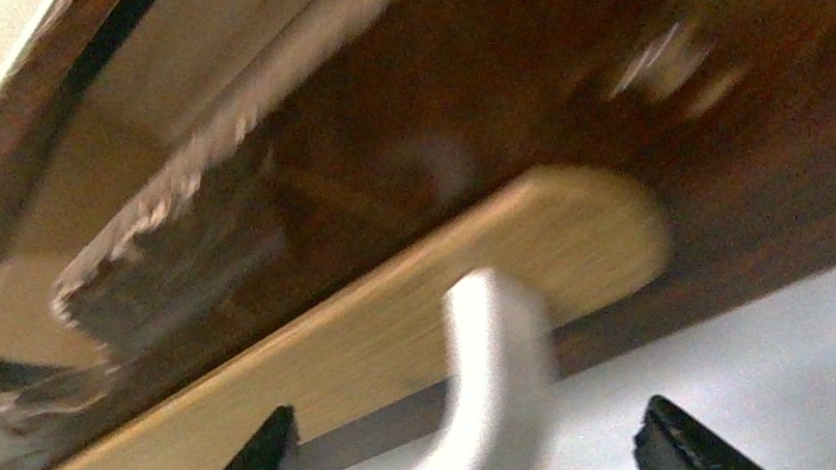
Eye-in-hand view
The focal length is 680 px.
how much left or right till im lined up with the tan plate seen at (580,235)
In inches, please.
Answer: right: 0.8 inches
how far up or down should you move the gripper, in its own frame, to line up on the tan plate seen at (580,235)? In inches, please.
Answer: up: 1.0 inches
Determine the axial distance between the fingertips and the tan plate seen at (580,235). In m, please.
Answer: 0.009 meters
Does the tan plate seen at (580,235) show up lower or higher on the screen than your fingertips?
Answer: higher
